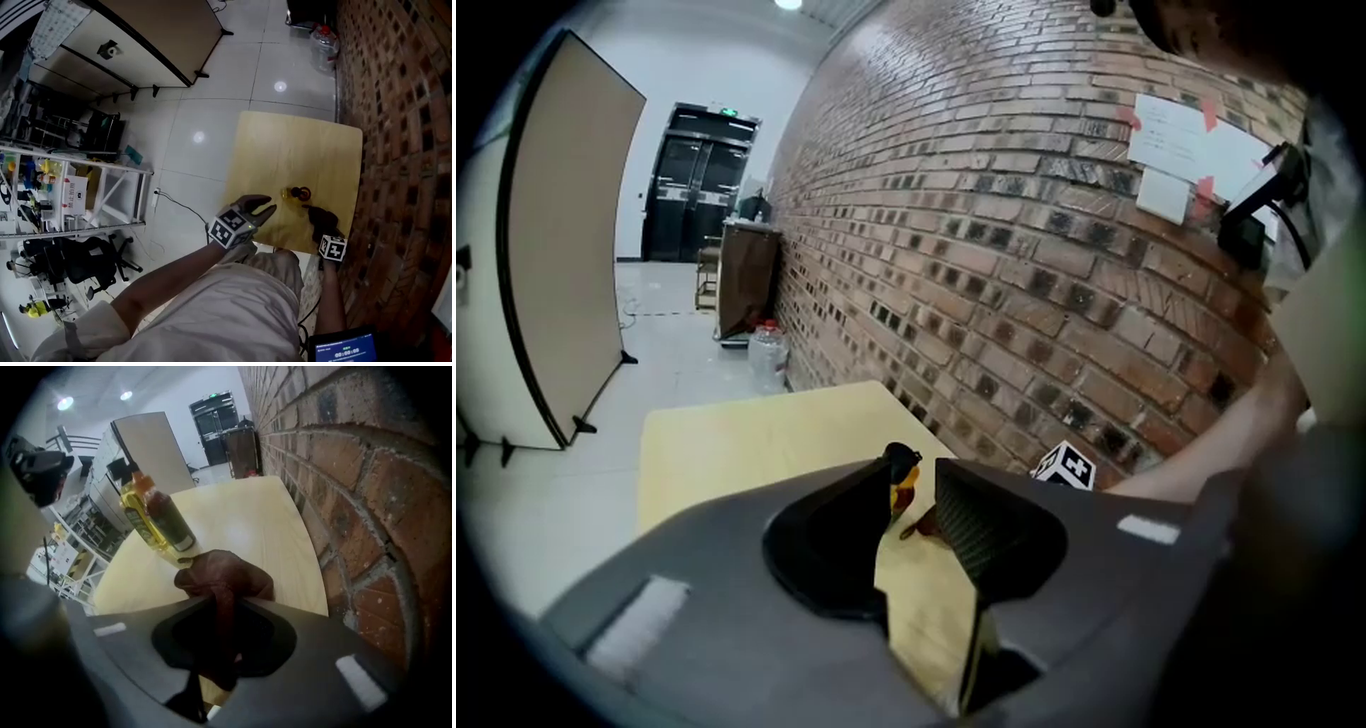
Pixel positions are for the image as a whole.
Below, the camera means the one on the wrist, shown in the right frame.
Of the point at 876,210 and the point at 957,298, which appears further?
the point at 876,210

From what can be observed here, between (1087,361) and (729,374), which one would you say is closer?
(1087,361)

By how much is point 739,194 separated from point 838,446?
5.018 meters

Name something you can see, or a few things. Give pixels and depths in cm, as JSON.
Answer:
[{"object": "bottles", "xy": [900, 478], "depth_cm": 20.0}]

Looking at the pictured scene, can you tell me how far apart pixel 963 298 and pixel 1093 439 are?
395 mm

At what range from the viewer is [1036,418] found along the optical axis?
384 mm

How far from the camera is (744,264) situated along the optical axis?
1.252 m

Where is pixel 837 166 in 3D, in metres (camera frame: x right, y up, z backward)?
(-0.418, 1.045, -0.904)

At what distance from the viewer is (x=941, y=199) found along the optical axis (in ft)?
1.626

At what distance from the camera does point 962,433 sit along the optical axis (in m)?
0.502

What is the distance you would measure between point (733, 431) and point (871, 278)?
1.995ft

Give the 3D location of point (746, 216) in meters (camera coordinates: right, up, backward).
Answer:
(-2.036, 1.708, -1.907)

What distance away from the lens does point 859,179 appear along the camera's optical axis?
0.753 meters

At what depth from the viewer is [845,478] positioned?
76 mm

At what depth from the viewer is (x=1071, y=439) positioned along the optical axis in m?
0.337

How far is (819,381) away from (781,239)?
4.971ft

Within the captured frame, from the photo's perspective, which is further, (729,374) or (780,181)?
(780,181)

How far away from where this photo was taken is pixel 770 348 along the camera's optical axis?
126.2 centimetres
